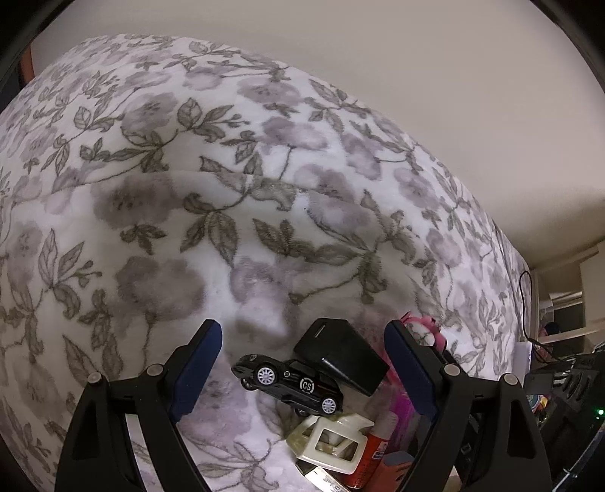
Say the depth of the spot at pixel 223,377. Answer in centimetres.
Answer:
13.3 centimetres or so.
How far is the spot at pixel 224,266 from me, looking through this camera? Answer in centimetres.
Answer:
It's about 15.3 centimetres away.
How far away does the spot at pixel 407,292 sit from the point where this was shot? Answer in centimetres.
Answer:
Maybe 19.6 centimetres.
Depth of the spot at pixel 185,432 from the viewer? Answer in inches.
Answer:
Estimated at 4.4 inches.
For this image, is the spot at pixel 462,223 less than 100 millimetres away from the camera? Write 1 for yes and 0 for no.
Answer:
0
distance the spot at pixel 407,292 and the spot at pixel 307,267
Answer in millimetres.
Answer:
Roughly 99 millimetres in a straight line.
